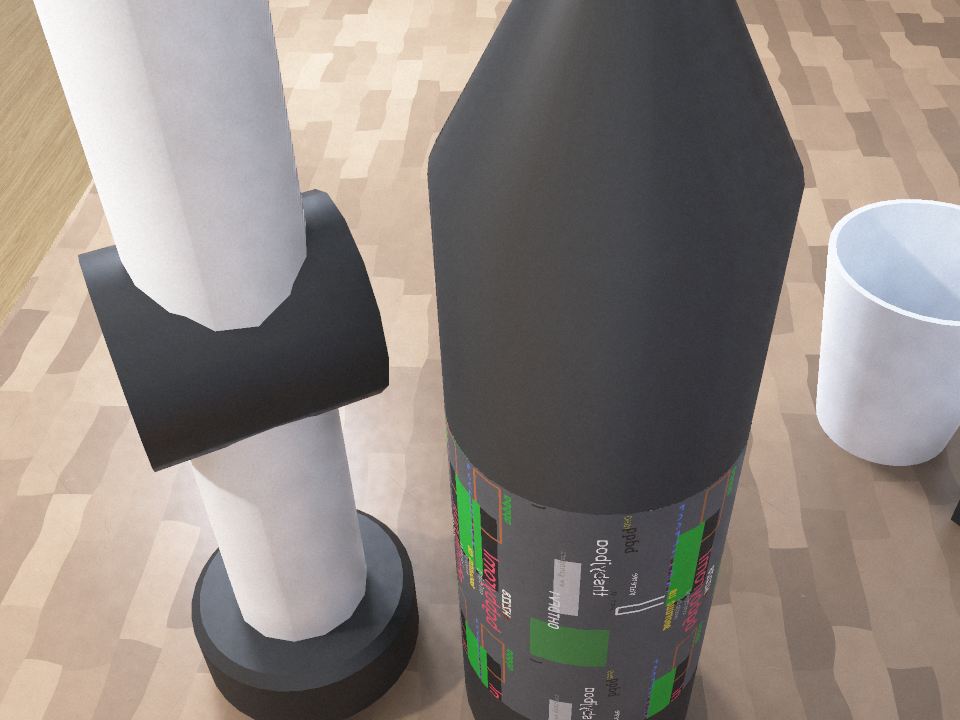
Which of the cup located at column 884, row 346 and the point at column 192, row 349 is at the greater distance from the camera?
The cup located at column 884, row 346 is more distant.
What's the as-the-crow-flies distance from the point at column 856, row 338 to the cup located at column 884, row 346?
Close to 13 millimetres.
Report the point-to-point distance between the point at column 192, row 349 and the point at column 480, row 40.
About 607 millimetres apart.
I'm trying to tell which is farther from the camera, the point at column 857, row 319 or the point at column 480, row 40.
The point at column 480, row 40 sits farther back.
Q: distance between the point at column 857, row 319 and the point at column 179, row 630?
Somewhere around 310 millimetres.
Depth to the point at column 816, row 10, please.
Depth: 834 millimetres.
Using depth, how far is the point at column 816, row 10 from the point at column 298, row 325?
About 707 millimetres.
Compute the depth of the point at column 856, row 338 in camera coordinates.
Looks like 428 millimetres.
